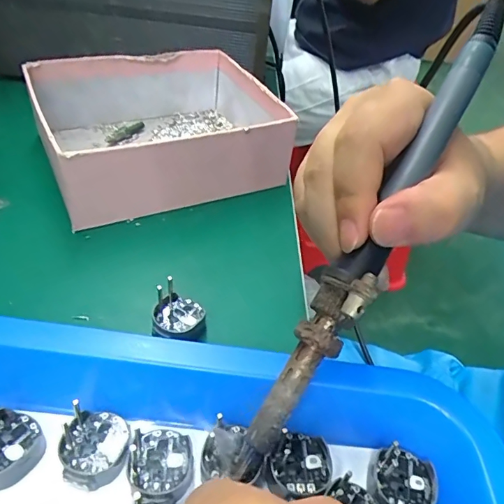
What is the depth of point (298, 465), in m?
0.185
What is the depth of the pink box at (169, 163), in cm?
33.8
